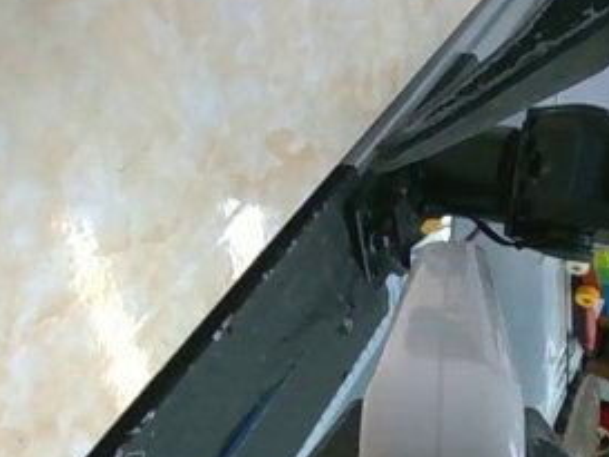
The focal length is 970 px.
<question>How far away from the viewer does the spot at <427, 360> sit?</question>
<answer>0.100 metres</answer>
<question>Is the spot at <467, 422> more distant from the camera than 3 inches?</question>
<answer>Yes</answer>
